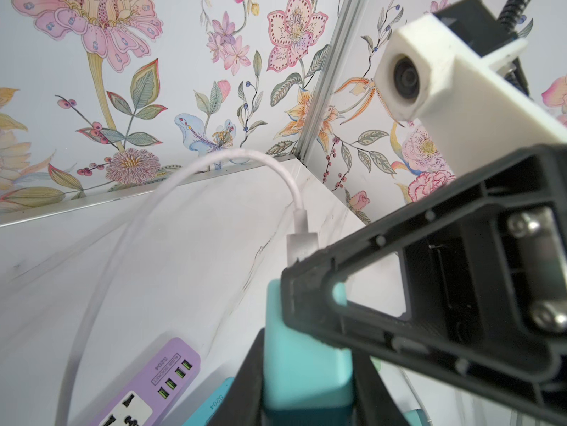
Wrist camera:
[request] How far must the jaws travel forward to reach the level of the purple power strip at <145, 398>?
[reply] 7.9 centimetres.
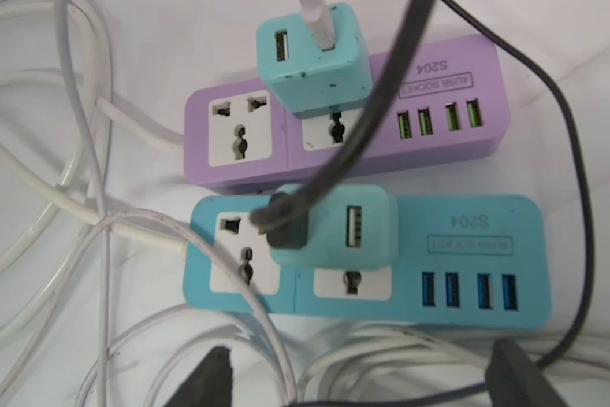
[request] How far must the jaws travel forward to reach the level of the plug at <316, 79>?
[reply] 8.2 centimetres.
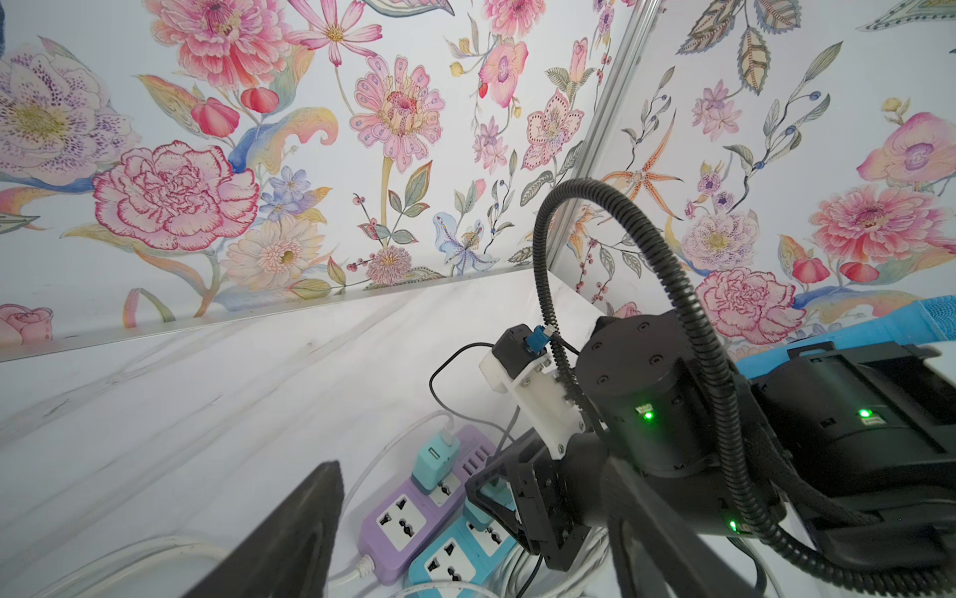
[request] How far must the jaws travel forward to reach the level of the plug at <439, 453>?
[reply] 15.5 centimetres.
